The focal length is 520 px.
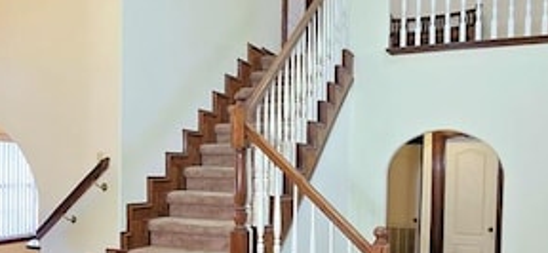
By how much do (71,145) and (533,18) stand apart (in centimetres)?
467

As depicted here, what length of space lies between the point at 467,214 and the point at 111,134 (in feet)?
14.7

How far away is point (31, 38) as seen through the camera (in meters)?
4.27

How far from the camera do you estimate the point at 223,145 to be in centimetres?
462

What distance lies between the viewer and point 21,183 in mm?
7768

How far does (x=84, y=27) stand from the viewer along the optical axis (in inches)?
159

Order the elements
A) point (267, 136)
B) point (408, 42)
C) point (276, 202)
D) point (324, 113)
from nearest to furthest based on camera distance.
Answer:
point (276, 202) → point (267, 136) → point (324, 113) → point (408, 42)

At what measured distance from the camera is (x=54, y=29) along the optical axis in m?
4.17

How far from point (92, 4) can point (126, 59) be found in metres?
0.49

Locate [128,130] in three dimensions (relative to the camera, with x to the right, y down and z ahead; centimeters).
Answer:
(-108, 4, 393)

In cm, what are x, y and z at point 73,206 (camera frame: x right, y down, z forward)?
(-153, 62, 396)

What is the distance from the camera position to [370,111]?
4.90 metres

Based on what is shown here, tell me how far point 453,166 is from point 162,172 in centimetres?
381

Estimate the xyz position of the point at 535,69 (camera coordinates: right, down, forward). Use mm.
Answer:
(2156, -455, 4354)

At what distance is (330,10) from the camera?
467 cm

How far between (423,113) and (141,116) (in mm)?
2442

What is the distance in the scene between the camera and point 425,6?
6298mm

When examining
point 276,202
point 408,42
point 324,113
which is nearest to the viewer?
point 276,202

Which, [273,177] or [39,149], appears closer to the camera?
[273,177]

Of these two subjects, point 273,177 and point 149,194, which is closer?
point 273,177

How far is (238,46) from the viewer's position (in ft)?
18.0

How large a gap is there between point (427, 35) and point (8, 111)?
3982 millimetres
